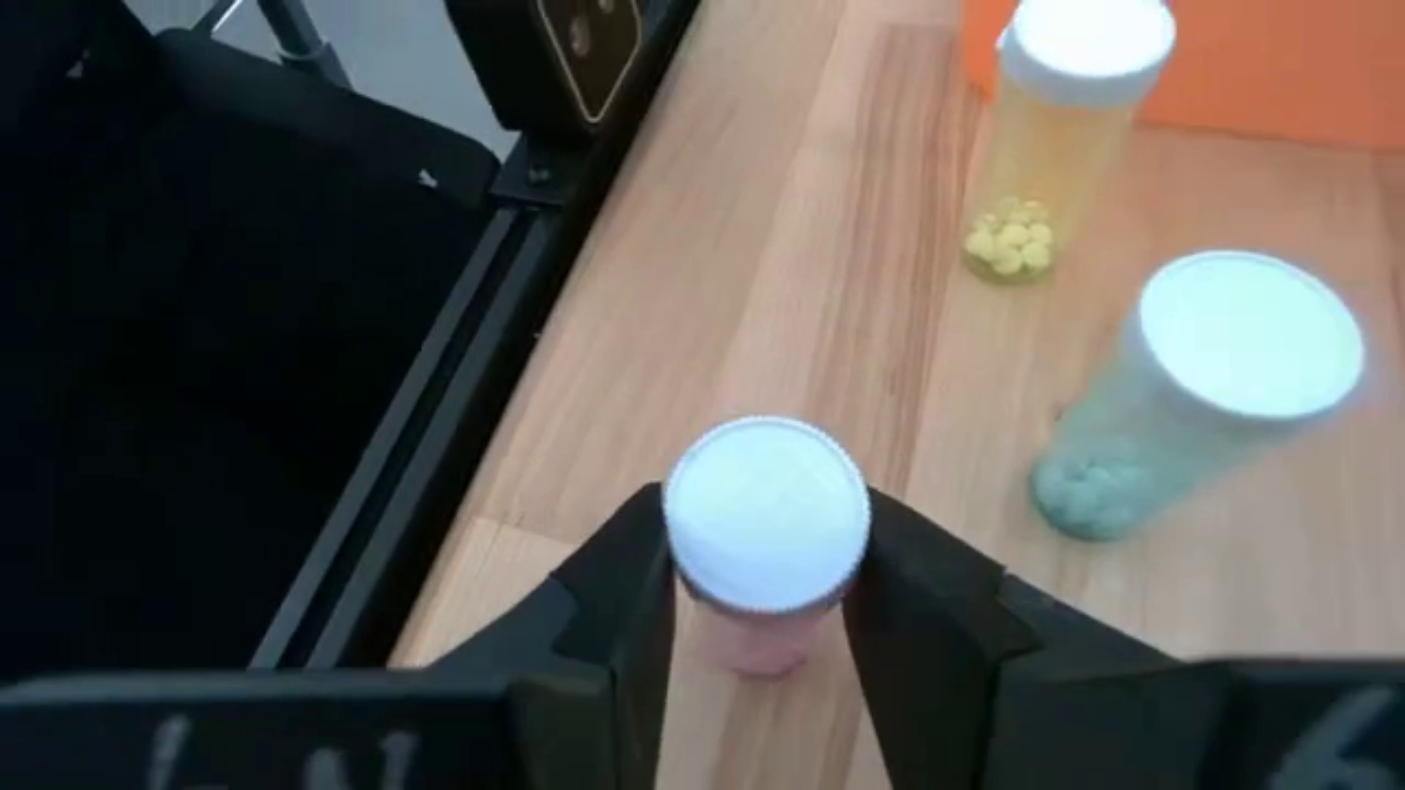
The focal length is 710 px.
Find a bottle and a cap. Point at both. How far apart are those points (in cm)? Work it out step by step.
Bottle: pixel (1085, 47), depth: about 11.9 cm
Cap: pixel (762, 490), depth: about 8.9 cm
Offset in the image plane: about 9.1 cm
Depth offset = 11.9 - 8.9 = 3.0 cm
Total distance = sqrt(offset in the image plane^2 + depth offset^2) = sqrt(9.1^2 + 3.0^2) = 9.6 cm
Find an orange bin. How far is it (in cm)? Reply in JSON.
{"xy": [1285, 69], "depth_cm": 16.2}
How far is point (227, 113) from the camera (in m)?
0.48
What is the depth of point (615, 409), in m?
0.17
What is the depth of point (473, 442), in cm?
17.2
